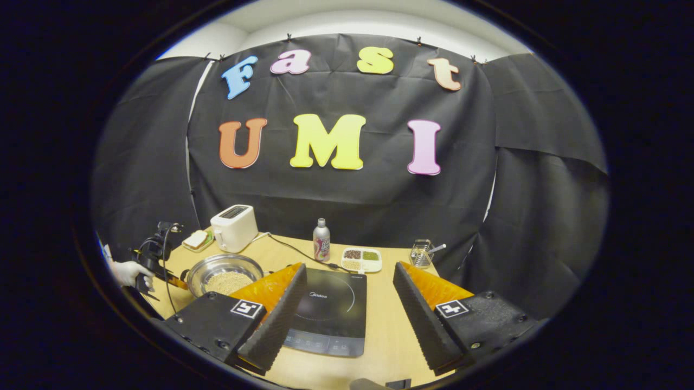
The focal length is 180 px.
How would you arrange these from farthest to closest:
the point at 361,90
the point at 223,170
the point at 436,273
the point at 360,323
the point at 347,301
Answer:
the point at 223,170, the point at 361,90, the point at 436,273, the point at 347,301, the point at 360,323

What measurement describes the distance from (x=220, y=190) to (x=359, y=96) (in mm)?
965

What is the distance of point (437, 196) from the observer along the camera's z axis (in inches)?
30.56

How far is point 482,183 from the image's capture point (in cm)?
72.2

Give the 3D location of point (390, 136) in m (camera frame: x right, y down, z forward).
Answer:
(0.192, -0.326, 0.743)

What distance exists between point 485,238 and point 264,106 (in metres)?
1.430

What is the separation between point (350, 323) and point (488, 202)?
924 mm

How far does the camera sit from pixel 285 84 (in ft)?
2.301

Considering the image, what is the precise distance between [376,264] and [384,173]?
1.470ft

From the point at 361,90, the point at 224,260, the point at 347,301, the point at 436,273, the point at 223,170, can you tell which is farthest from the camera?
the point at 223,170

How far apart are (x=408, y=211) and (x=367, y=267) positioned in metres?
0.372

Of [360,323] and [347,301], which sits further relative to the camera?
[347,301]

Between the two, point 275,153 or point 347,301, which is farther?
point 275,153

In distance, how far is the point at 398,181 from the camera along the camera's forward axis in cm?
77.9

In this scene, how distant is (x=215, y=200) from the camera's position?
0.852 metres

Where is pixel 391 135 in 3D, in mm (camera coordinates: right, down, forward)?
(200, -331, 741)

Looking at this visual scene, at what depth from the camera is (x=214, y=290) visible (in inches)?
14.43

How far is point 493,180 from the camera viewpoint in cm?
70.4

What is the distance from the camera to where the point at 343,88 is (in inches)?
27.83

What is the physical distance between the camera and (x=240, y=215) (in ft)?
2.151

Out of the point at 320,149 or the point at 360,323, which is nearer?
the point at 360,323

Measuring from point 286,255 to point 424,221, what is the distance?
67.3 cm

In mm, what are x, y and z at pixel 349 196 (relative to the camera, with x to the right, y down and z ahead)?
(6, -15, 814)
